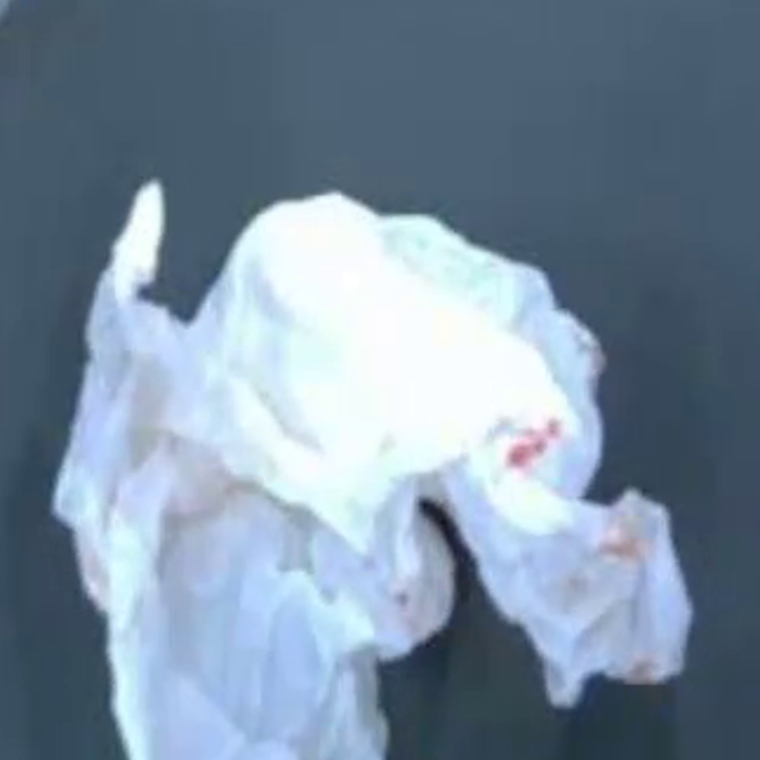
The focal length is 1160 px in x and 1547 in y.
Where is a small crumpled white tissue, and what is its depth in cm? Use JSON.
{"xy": [342, 495], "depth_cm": 11.7}
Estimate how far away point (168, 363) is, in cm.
12.1
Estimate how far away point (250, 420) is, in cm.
12.0
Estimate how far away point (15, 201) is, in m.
0.152
